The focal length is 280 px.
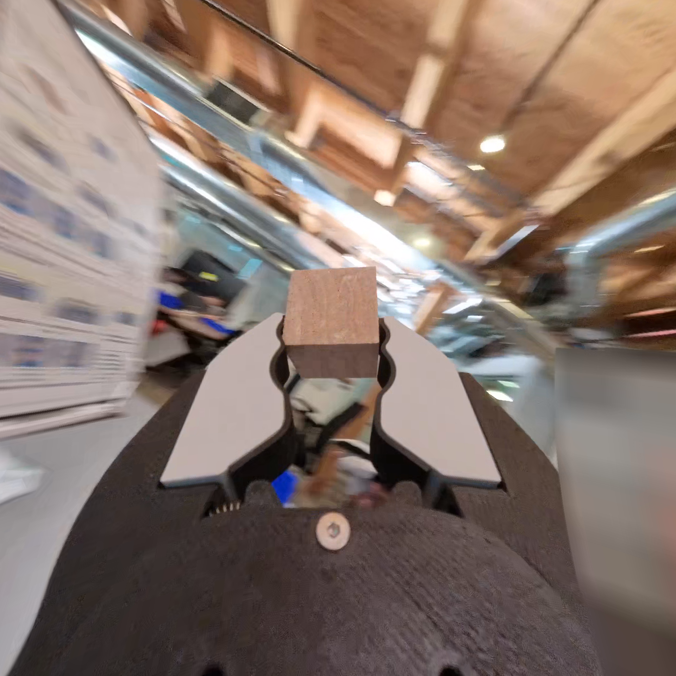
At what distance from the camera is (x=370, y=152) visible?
128.14 inches

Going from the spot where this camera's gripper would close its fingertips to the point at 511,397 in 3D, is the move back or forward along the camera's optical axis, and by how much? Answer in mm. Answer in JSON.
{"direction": "forward", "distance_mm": 3048}

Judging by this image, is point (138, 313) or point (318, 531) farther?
point (138, 313)

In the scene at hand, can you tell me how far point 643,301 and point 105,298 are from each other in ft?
11.367

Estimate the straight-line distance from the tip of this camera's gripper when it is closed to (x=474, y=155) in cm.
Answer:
315.7

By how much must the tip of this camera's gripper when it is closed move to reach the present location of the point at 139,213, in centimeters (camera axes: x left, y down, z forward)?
(31.8, -19.1, 31.4)

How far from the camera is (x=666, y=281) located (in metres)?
2.263

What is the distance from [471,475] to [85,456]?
0.693 metres

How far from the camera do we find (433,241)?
113.98 inches

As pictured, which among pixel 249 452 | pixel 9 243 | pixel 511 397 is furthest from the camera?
pixel 511 397

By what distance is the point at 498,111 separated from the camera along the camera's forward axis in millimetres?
2158

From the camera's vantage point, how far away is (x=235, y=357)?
98 millimetres

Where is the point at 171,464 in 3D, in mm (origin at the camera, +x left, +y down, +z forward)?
(38, 29, 65)

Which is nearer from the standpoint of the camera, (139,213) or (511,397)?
(139,213)

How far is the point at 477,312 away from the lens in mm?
2888

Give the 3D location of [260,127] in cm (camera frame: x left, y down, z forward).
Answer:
(76.3, -206.1, 277.4)

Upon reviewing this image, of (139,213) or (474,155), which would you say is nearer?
(139,213)

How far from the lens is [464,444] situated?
2.73 inches

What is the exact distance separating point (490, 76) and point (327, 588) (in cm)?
293.0

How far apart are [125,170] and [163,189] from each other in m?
0.118

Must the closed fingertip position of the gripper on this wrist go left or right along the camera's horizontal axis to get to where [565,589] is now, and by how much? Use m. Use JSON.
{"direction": "right", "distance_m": 0.039}

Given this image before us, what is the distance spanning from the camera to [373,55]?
7.695 ft

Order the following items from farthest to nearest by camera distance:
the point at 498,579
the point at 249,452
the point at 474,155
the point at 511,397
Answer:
the point at 511,397, the point at 474,155, the point at 249,452, the point at 498,579

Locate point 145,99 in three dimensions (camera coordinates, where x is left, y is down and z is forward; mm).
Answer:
(3155, -3906, 4651)

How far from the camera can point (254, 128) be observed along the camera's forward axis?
272.9 centimetres

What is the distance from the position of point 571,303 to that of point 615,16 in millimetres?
1705

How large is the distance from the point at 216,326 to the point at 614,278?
4907 millimetres
